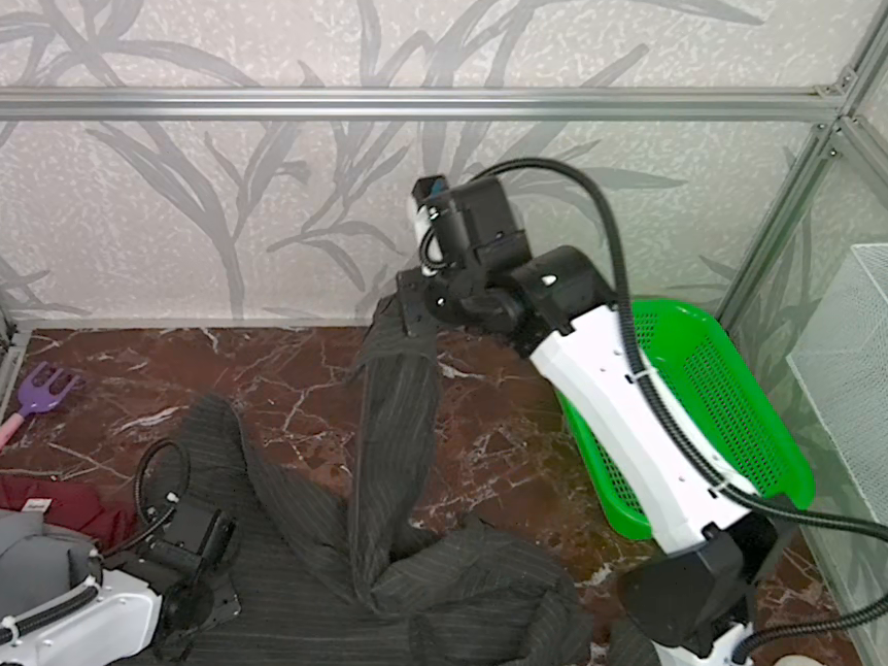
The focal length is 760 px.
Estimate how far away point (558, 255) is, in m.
0.592
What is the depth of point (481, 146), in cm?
105.1
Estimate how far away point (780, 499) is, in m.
0.531
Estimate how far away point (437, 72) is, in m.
0.969
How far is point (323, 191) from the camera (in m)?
1.096
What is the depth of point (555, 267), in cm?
58.2
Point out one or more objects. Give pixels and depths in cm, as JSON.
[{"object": "maroon folded shirt", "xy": [76, 506], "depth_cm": 101.8}, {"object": "purple pink toy rake", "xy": [37, 393], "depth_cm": 114.7}]
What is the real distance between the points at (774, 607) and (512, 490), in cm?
34.5
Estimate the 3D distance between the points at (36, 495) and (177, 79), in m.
0.576
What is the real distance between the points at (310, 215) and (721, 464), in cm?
73.9
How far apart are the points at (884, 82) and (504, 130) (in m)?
0.455
